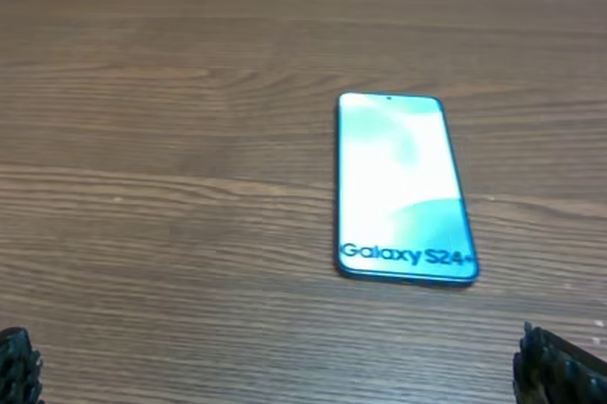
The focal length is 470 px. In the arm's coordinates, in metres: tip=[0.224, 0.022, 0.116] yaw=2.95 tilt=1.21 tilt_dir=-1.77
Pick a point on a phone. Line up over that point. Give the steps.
Phone: pixel (404, 243)
Where the gripper would land: below the picture
Gap right in the picture ≈ 0.080 m
Gap up in the picture ≈ 0.114 m
Picture right, in the arm's axes = (cos(yaw), sin(yaw)) = (cos(2.95), sin(2.95)) = (-0.982, 0.190)
Picture up, in the arm's axes = (-sin(yaw), cos(yaw)) = (-0.190, -0.982)
Move = gap right * picture right + gap up * picture up = 0.080 * (-0.982, 0.190) + 0.114 * (-0.190, -0.982) = (-0.100, -0.097) m
Goal = tip + move = (0.224, 0.022) + (-0.100, -0.097) = (0.124, -0.075) m
Distance to move = sqrt((-0.100)^2 + (-0.097)^2) = 0.139 m
Lined up before moving (within 0.02 m)? 0.139 >= 0.02, so no
